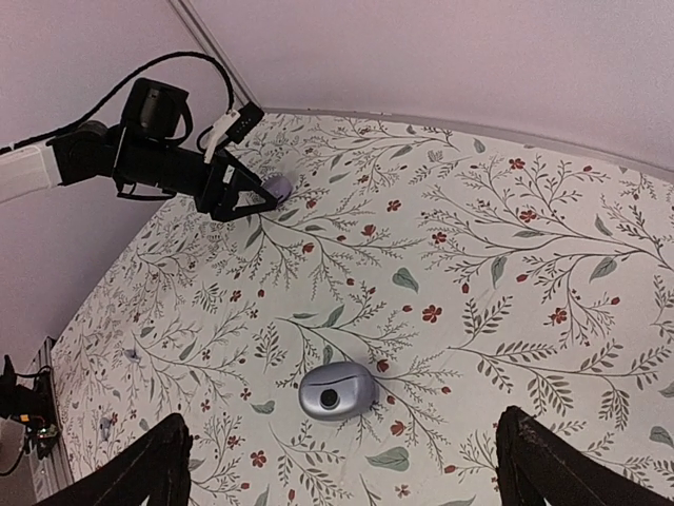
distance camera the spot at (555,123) 34.0 cm.
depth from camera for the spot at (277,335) 35.4 cm.
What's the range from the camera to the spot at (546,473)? 6.4 cm.
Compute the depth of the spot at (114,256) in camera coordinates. 69.4 cm.
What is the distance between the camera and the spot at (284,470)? 26.2 cm.
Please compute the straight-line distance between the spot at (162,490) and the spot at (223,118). 41.7 cm.
